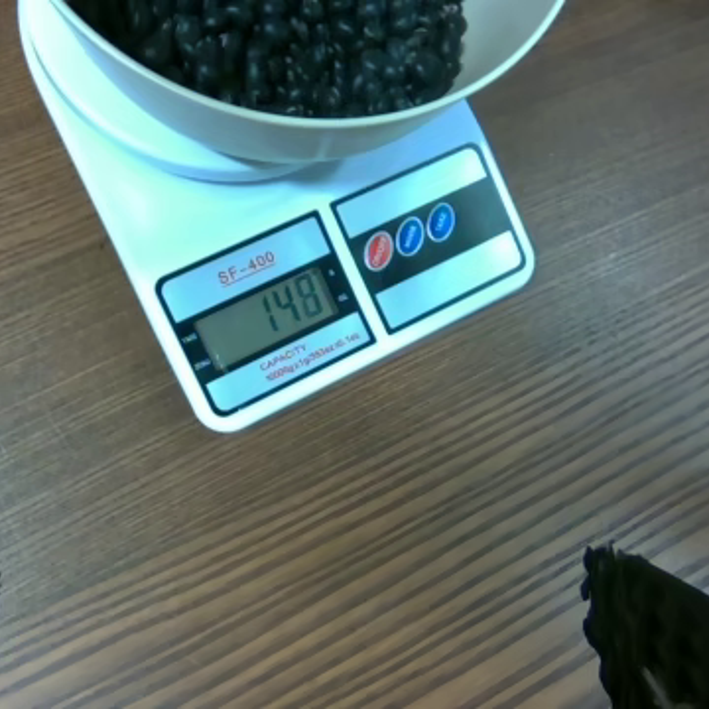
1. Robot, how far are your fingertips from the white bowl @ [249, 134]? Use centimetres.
12.4 cm.
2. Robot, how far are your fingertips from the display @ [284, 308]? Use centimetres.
15.4 cm.
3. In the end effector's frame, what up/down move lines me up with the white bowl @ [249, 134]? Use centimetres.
5.0 cm up.
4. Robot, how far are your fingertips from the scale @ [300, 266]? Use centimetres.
16.1 cm.
